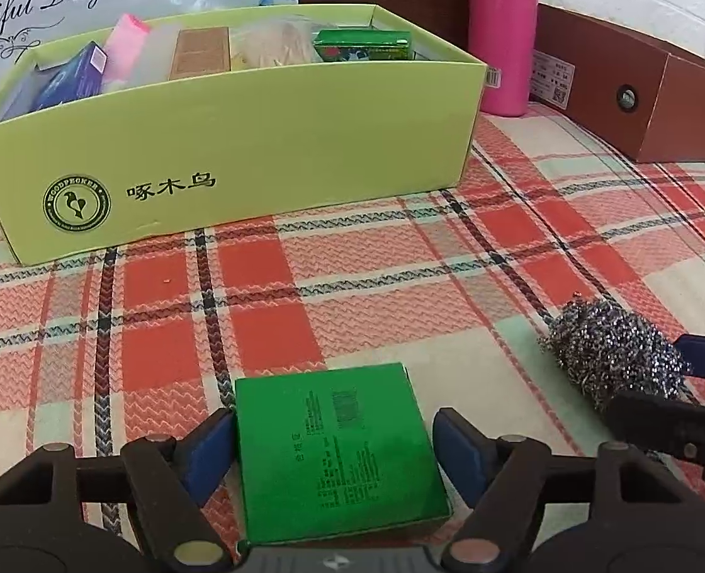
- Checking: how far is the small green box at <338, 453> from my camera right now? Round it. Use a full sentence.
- The depth of the small green box at <338, 453> is 13 cm.
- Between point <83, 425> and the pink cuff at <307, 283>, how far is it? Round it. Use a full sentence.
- I can't find the pink cuff in this picture.
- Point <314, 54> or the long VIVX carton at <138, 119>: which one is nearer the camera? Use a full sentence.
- I don't see the long VIVX carton anywhere in the frame.
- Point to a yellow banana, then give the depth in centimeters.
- No yellow banana in view, so I can't say.
